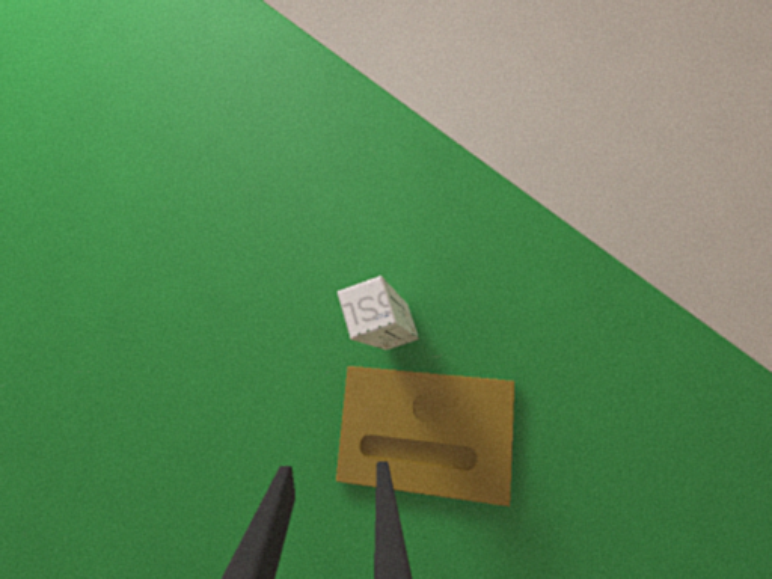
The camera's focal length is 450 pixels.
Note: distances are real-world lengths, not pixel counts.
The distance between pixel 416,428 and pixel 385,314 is 0.10 m.
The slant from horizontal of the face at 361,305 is 0°.
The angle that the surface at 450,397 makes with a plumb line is 90°.
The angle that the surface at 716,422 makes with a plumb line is 90°.
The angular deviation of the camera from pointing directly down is 15°.
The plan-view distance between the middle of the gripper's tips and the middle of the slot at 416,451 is 0.02 m.
